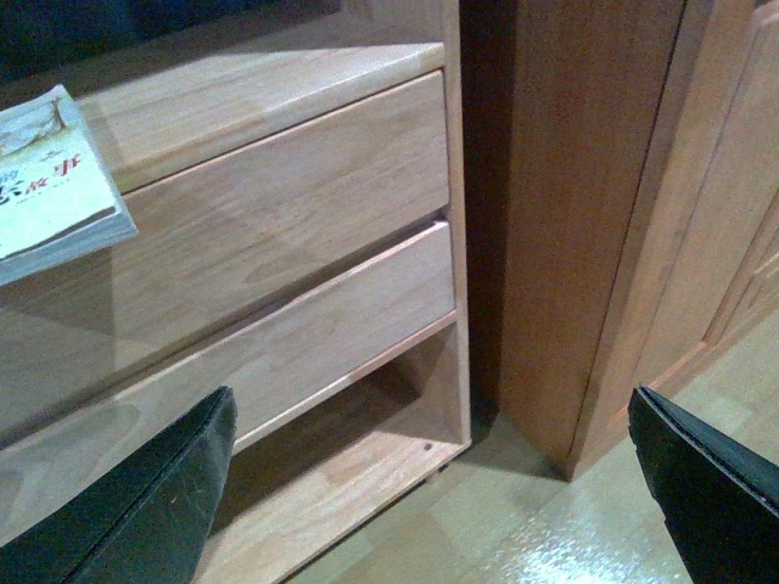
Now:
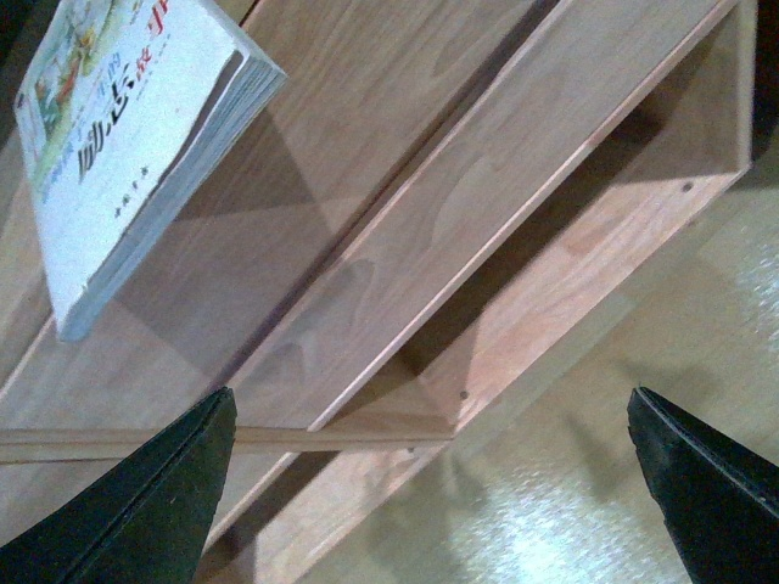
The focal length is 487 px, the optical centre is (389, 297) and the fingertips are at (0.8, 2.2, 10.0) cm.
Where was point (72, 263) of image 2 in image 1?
out of view
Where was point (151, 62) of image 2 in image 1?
[44, 187]
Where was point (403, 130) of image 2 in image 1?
[208, 310]
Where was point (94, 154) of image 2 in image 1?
out of view
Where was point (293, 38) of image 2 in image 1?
[154, 217]
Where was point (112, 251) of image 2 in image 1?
out of view
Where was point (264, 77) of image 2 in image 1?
[123, 227]
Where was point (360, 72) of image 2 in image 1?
[192, 258]
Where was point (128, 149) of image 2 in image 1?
out of view
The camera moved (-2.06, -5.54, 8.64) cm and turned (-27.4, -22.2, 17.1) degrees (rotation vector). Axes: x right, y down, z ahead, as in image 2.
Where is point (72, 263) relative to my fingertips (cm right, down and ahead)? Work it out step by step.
Match in image 1: out of view, so can't triangulate
Estimated depth ≈ 20.4 cm
Right of the camera ≈ -13.5 cm
Down from the camera ≈ -1.4 cm
From the fingertips = (right, down, depth) - fingertips = (-13.5, -1.4, 20.4) - (0.8, 2.2, 10.0) = (-14.3, -3.6, 10.4) cm
Would the fingertips close on that exact spot? no
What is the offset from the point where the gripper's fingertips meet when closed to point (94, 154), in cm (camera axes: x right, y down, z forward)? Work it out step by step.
Match in image 1: out of view, so can't triangulate
Estimated depth ≈ 21.6 cm
Right of the camera = (x - centre x) × depth / focal length = (94 - 389) × 21.6 / 487 = -13.1 cm
Down from the camera = (y - centre y) × depth / focal length = (154 - 297) × 21.6 / 487 = -6.3 cm
From the fingertips = (right, down, depth) - fingertips = (-13.1, -6.3, 21.6) - (0.8, 2.2, 10.0) = (-13.9, -8.5, 11.6) cm
Would the fingertips close on that exact spot? no
